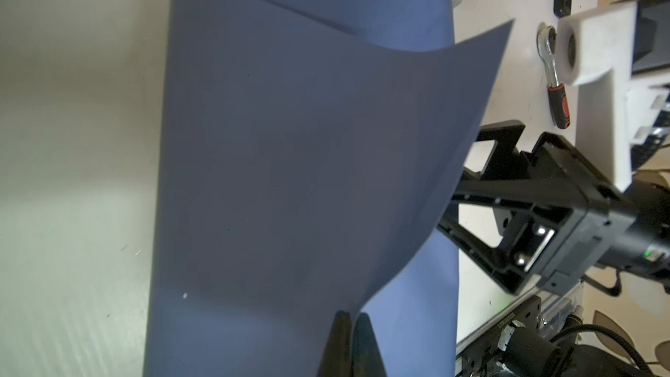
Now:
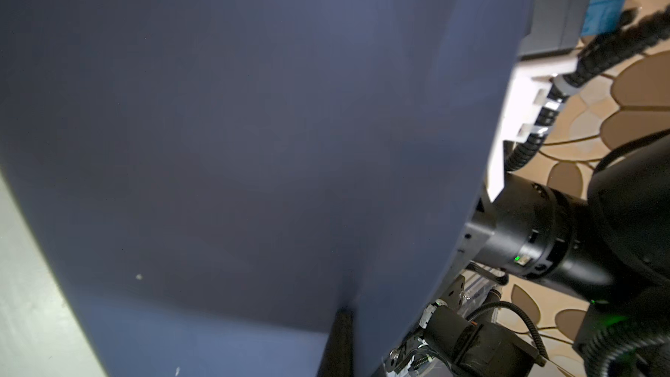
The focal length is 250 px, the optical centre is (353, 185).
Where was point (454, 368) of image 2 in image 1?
out of view
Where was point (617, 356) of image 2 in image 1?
out of view
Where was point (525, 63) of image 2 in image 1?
[644, 74]
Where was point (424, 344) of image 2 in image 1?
[504, 369]
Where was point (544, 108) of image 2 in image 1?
[662, 112]
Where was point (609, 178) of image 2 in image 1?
moved
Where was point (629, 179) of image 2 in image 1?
moved
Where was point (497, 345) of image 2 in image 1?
[598, 368]
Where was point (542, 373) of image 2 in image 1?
out of view
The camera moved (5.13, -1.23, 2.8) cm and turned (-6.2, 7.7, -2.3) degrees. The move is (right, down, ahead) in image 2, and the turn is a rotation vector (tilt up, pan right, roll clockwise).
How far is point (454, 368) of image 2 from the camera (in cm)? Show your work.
In image 1: out of view, so can't triangulate
Depth ≈ 32.9 cm
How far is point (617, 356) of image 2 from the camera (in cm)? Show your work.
In image 1: out of view, so can't triangulate
Depth ≈ 12.8 cm
